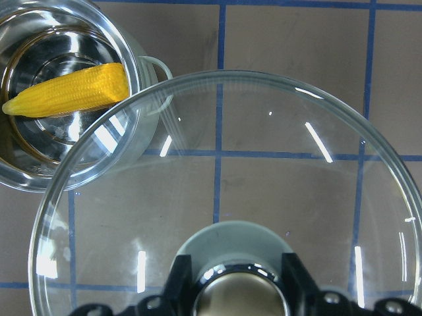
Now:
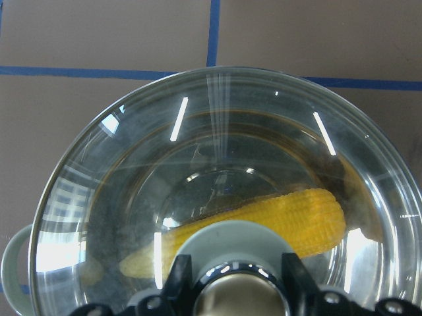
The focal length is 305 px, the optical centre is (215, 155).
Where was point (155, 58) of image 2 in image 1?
out of view
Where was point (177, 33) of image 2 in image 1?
out of view
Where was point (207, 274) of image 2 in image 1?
moved
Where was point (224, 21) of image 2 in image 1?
out of view
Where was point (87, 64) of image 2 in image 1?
out of view
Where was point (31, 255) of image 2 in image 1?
out of view
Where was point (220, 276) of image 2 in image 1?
moved
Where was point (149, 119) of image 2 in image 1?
out of view
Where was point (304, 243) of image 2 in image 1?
[98, 89]
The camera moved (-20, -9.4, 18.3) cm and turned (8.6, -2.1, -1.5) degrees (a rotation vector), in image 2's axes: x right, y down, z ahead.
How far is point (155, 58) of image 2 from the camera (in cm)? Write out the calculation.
Match in image 1: out of view, so can't triangulate
Depth ≈ 32.9 cm
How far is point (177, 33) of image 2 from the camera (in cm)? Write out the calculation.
Match in image 1: out of view, so can't triangulate
Depth ≈ 32.9 cm
